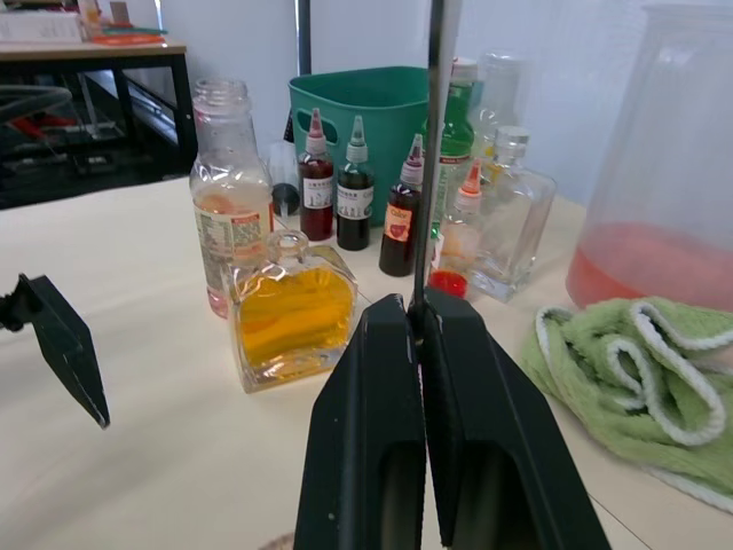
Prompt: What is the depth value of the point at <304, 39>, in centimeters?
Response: About 116.0 cm.

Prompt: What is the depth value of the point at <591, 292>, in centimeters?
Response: About 41.1 cm.

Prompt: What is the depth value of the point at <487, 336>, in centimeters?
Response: About 7.5 cm.

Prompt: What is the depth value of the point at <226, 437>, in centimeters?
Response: About 30.5 cm.

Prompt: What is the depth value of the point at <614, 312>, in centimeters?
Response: About 34.6 cm.

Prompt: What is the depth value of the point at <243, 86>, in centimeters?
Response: About 33.5 cm.

